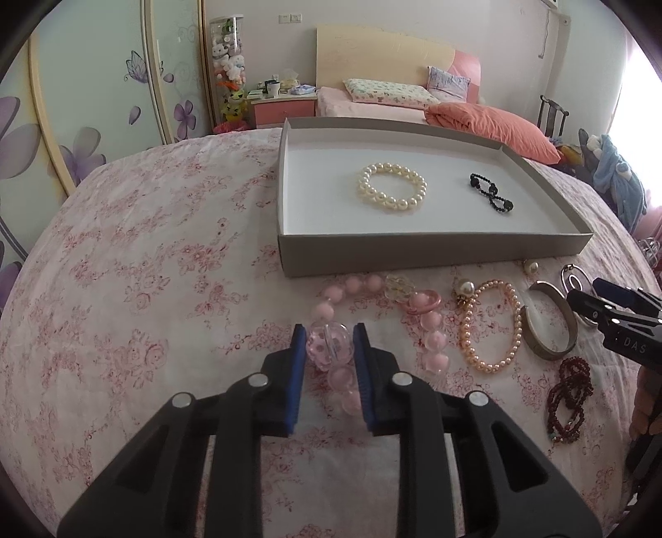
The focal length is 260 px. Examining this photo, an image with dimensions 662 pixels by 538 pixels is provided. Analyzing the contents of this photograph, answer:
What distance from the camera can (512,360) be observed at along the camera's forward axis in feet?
0.405

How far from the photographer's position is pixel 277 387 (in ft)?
0.236

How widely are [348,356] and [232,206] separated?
0.515ft

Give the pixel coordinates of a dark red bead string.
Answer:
(567, 397)

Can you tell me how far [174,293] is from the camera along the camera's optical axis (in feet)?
0.475

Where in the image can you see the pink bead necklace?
(375,319)

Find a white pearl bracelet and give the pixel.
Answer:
[392,187]

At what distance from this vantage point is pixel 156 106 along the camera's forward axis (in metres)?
0.906

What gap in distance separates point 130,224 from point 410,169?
0.296 metres

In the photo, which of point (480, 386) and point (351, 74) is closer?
point (480, 386)

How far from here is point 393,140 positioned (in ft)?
0.944

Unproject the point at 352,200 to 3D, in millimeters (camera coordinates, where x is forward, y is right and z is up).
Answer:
(208, 19, 58)

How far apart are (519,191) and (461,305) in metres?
0.236

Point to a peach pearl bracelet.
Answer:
(490,327)

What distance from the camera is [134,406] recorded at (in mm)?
95

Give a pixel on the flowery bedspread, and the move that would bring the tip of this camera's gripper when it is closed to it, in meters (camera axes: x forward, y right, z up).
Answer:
(145, 290), offset (0.013, -0.129, 0.021)

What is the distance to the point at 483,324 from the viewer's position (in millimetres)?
140

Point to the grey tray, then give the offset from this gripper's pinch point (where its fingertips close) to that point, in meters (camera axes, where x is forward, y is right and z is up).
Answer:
(435, 248), offset (0.018, 0.066, 0.048)

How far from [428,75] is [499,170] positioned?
6.626 ft

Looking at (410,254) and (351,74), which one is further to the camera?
(351,74)

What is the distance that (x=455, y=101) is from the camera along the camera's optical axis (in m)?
1.569

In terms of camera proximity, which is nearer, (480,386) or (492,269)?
(480,386)

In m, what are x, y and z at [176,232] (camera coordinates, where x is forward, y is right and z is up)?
(0.180, -0.126, 0.031)
